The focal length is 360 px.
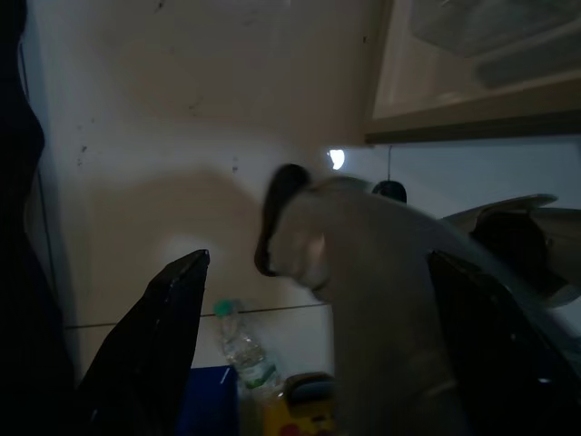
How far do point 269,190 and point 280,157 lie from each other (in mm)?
56

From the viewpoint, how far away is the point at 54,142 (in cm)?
53.3

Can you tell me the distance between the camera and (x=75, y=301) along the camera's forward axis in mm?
575

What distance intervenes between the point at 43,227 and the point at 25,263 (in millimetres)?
58

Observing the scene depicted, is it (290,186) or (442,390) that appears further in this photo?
(290,186)

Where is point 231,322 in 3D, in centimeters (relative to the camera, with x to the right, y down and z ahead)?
(-10.0, 16.8, 59.8)

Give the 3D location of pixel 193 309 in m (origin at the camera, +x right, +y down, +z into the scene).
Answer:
(-0.027, 0.024, 0.098)

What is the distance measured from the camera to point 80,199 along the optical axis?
0.552 meters

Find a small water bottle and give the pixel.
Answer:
(244, 354)

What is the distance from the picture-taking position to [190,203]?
58.2cm

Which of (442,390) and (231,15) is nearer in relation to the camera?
(442,390)

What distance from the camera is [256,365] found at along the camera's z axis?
588mm

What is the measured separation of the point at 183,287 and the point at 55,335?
0.606 m

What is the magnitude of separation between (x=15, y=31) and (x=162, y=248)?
346 millimetres

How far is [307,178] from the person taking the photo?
598mm

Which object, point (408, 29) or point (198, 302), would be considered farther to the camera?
point (408, 29)

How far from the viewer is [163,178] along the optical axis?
0.570 metres

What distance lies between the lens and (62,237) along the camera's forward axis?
0.555 meters
